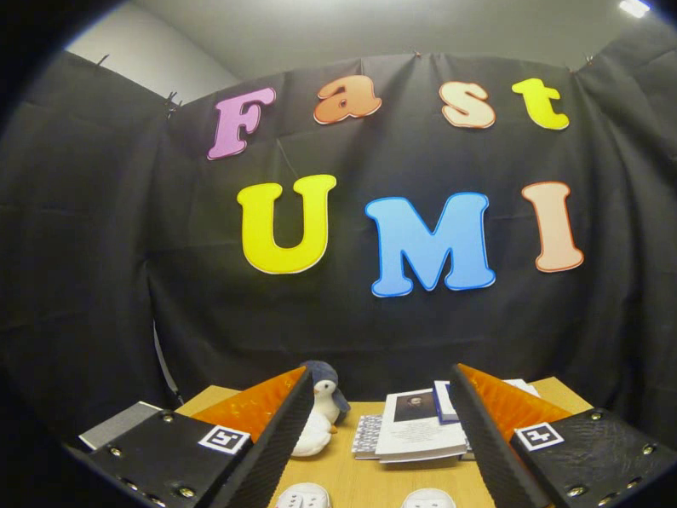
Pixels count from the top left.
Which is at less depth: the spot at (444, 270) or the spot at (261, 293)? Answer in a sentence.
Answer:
The closer one is the spot at (444, 270).
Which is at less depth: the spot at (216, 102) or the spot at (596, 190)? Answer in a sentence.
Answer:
The closer one is the spot at (596, 190).
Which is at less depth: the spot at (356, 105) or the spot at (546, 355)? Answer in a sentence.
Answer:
The closer one is the spot at (546, 355).
